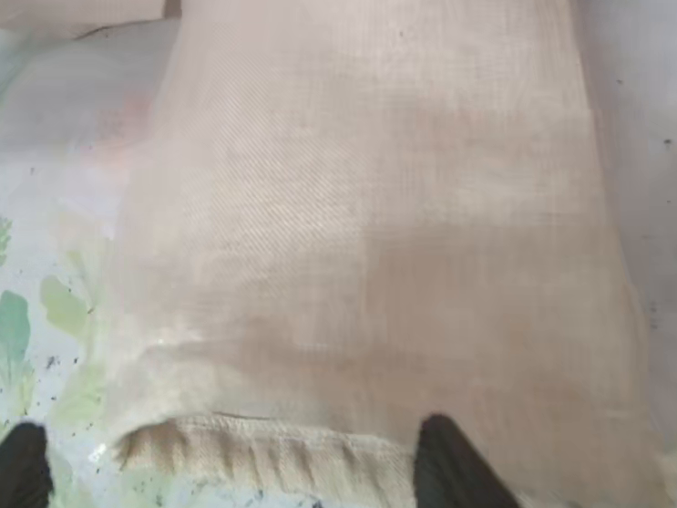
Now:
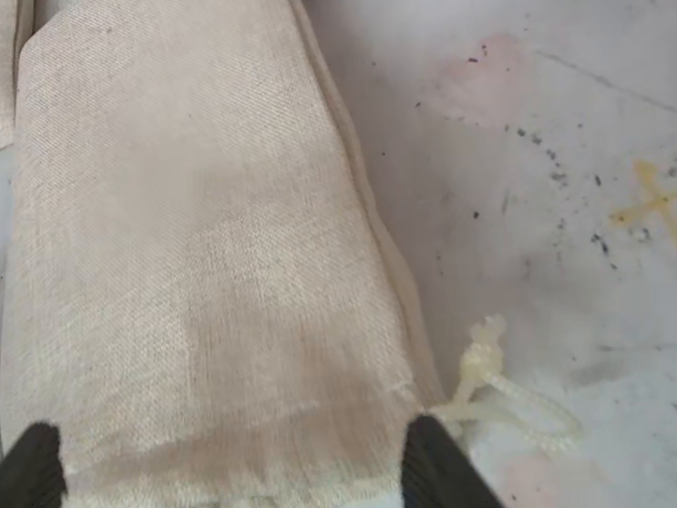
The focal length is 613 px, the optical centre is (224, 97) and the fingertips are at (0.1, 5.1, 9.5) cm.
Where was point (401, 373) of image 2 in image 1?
[624, 402]
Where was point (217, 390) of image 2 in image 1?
[395, 323]
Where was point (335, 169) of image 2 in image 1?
[586, 155]
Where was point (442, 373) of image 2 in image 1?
[660, 421]
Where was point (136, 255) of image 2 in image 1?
[309, 150]
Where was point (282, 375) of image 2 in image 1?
[476, 341]
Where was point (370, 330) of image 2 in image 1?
[590, 340]
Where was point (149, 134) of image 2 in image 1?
[348, 39]
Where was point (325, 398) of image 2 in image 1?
[528, 389]
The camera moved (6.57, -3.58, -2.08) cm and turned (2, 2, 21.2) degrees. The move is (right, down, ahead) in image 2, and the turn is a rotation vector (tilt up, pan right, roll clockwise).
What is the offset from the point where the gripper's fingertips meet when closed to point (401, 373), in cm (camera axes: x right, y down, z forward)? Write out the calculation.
In image 1: (624, 402)
Lens distortion: small
Without the rotation = (624, 402) rotated by (-2, -2, -21.2) degrees = (685, 260)
Shift in x = 685 − 401 = 284 px
Pixels from centre = 685 − 224 = 461 px
Depth = (focal length × move right − pixels from centre × move ahead) / shift = (613 × 6.57 − 461 × (-2.08)) / 284 = (4027.41 − (-958.88)) / 284 = 4986.29 / 284 = 17.6 cm
Right of the camera ≈ 5.1 cm
Down from the camera ≈ 7.4 cm
From the fingertips = (right, down, depth) − fingertips = (5.1, 7.4, 17.6) − (0.1, 5.1, 9.5) = (5.0, 2.3, 8.1) cm
Between the fingers? no
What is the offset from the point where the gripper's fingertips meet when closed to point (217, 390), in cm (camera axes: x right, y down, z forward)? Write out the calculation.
In image 1: (395, 323)
Lens distortion: small
Without the rotation = (395, 323) rotated by (-2, -2, -21.2) degrees = (448, 271)
Shift in x = 448 − 217 = 231 px
Pixels from centre = 448 − 224 = 224 px
Depth = (focal length × move right − pixels from centre × move ahead) / shift = (613 × 6.57 − 224 × (-2.08)) / 231 = (4027.41 − (-465.92)) / 231 = 4493.33 / 231 = 19.5 cm
Right of the camera ≈ -0.2 cm
Down from the camera ≈ 8.7 cm
From the fingertips = (right, down, depth) − fingertips = (-0.2, 8.7, 19.5) − (0.1, 5.1, 9.5) = (-0.3, 3.6, 10.0) cm
Between the fingers? no
